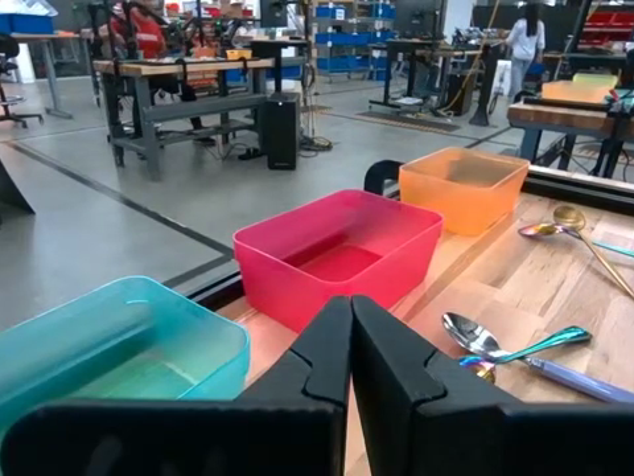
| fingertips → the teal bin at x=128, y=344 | 25 cm |
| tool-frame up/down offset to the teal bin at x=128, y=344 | down 12 cm |
